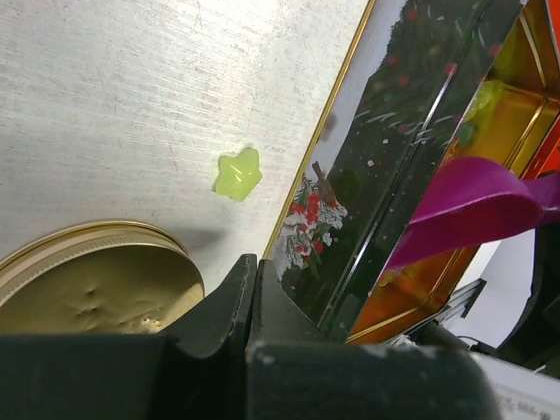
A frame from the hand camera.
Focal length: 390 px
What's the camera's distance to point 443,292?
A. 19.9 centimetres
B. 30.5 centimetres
B. 30.5 centimetres

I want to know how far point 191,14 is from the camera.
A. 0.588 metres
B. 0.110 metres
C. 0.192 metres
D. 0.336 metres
B. 0.110 metres

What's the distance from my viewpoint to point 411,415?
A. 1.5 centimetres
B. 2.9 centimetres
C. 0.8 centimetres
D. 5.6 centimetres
B. 2.9 centimetres

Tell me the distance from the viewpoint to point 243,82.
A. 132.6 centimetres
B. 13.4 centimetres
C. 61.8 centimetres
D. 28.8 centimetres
B. 13.4 centimetres

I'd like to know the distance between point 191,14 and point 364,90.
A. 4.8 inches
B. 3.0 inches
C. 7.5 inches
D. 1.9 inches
B. 3.0 inches

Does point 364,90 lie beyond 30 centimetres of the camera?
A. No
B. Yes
A. No

